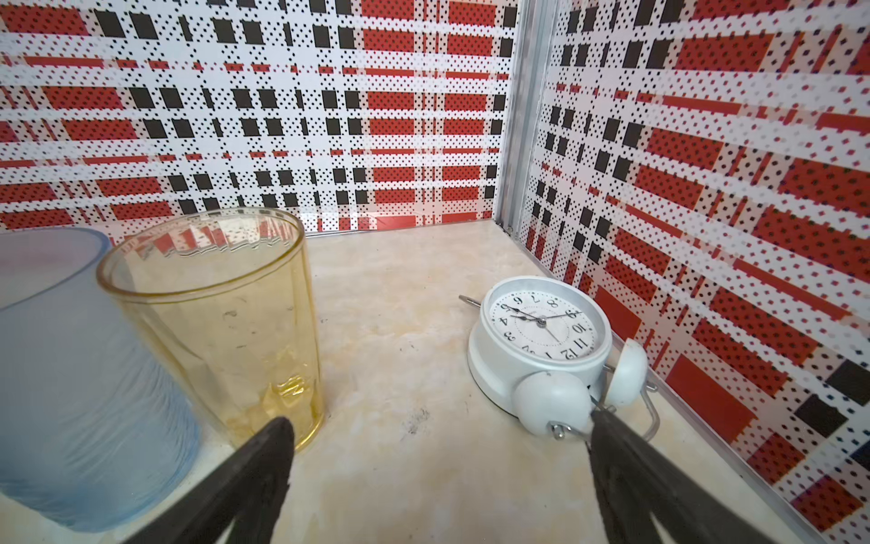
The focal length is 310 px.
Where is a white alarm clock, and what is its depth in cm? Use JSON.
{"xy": [542, 338], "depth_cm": 24.5}
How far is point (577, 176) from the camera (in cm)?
41.6
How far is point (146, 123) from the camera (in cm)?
39.2
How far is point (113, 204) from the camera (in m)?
0.426
